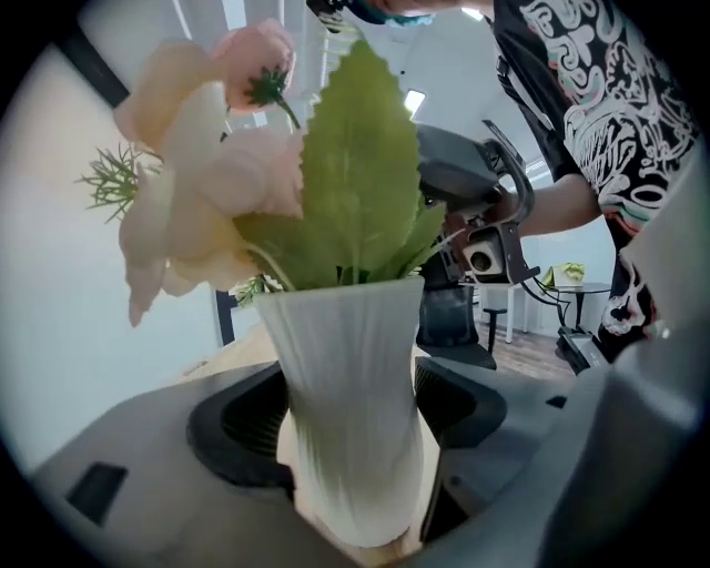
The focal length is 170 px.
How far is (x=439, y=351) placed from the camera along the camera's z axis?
1.141 metres

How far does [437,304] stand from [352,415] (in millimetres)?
1417

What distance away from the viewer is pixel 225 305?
3.573 feet

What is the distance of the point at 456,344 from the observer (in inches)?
45.63

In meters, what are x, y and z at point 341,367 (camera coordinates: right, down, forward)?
(-0.006, 0.041, 0.073)

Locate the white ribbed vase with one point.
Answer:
(352, 423)

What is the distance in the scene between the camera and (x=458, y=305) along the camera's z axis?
47.51 inches

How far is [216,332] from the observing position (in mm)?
1029

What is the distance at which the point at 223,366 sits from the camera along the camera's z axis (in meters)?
0.447

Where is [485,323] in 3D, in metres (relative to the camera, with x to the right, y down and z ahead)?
(2.223, 0.721, 2.353)

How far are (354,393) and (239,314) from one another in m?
1.739

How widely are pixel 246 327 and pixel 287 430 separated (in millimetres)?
1654

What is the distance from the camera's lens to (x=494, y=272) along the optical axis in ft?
0.345

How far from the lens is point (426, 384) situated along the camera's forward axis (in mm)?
93

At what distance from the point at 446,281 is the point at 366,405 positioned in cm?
12.1
